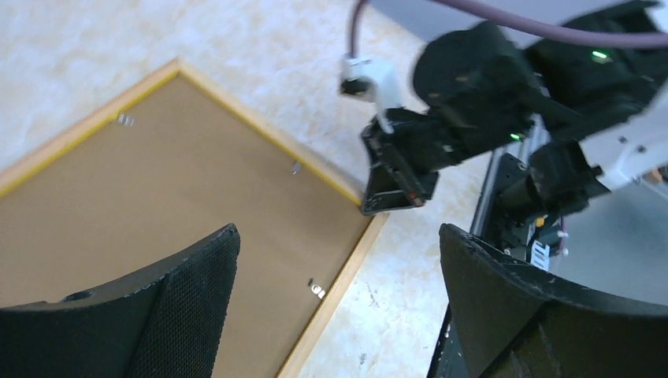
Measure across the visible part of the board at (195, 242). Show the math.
True size ≈ 34.8 cm
Edge pixels: (36, 152), (328, 319)
Size in the image = √((328 − 36)² + (319 − 152)²) = 336 px
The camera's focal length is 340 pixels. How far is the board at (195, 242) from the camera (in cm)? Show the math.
Depth = focal length × true size / size in the image = 340 × 34.8 / 336 = 35.2 cm
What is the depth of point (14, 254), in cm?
30.2
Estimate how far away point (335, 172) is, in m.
0.455
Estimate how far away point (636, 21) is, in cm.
24.3
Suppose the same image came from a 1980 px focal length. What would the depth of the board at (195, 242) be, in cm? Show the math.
Depth = focal length × true size / size in the image = 1980 × 34.8 / 336 = 205.1 cm
